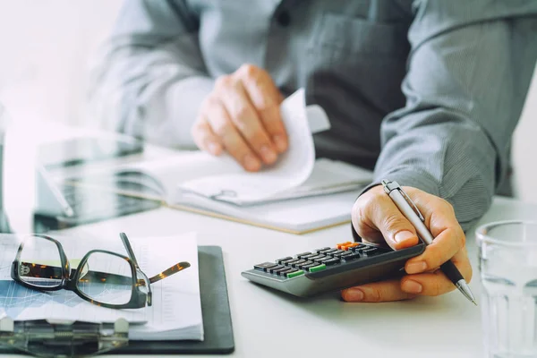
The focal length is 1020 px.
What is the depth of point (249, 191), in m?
1.215
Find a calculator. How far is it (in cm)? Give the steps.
Location: (331, 268)
Opposite edges: (243, 276), (424, 249)
Size in pixels = sqrt((424 - 243)^2 + (276 - 249)^2) = 183 px
Actual size: about 15.7 cm
Depth = focal length * actual size / size in pixels = 1020 * 15.7 / 183 = 87.5 cm
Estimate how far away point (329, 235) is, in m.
1.088
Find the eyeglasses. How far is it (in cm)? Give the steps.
Location: (88, 274)
Opposite edges: (14, 261), (188, 267)
Size in pixels = sqrt((188 - 14)^2 + (267 - 261)^2) = 174 px
Actual size: about 14.8 cm
Depth = focal length * actual size / size in pixels = 1020 * 14.8 / 174 = 86.8 cm
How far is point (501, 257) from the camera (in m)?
0.770
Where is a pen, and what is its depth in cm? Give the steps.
Location: (424, 234)
Opposite edges: (387, 180), (476, 305)
Size in pixels = sqrt((476 - 387)^2 + (305 - 180)^2) = 153 px
Actual size: about 13.9 cm
Depth = focal length * actual size / size in pixels = 1020 * 13.9 / 153 = 92.7 cm
